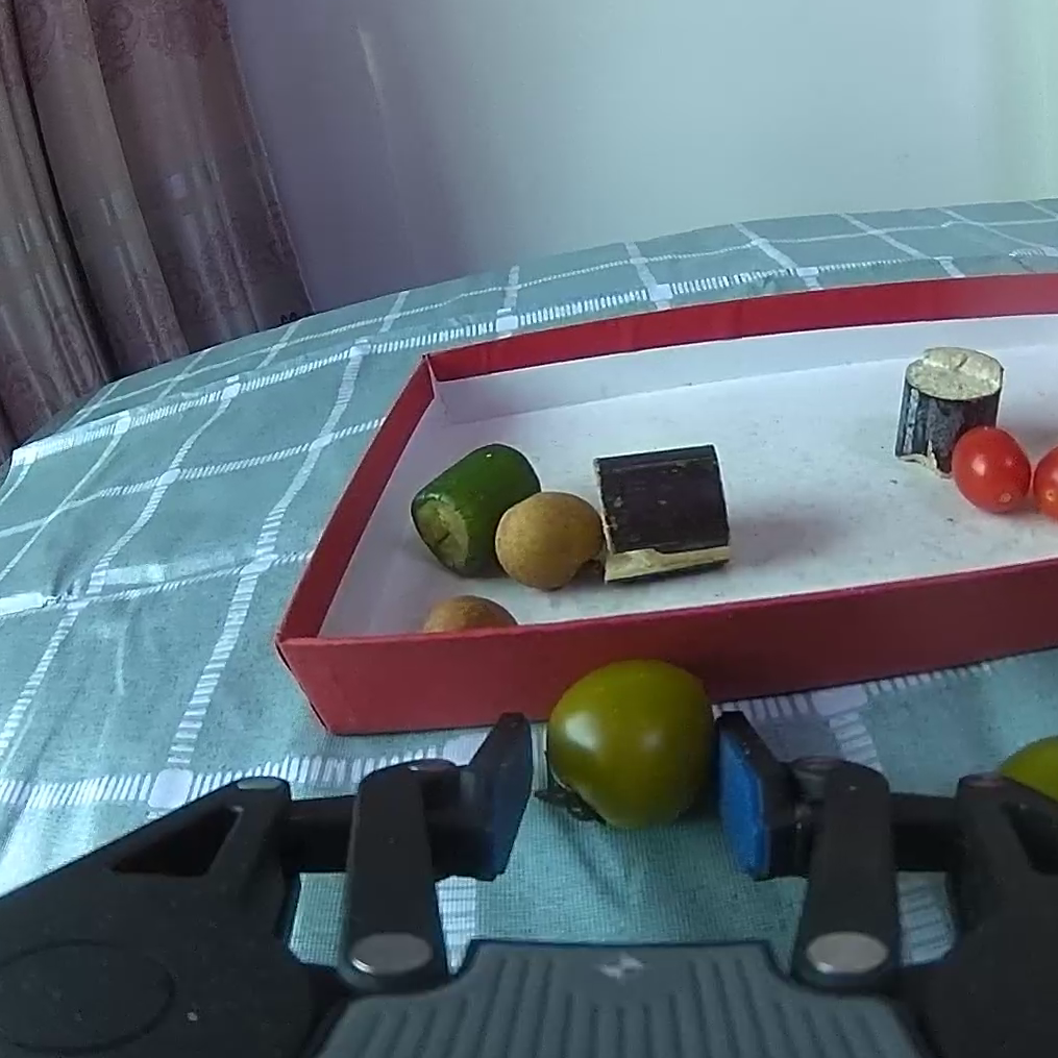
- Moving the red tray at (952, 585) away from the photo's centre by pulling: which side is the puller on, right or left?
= right
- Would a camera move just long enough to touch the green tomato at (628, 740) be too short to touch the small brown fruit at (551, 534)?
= yes
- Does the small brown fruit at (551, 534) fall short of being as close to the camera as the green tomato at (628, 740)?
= yes
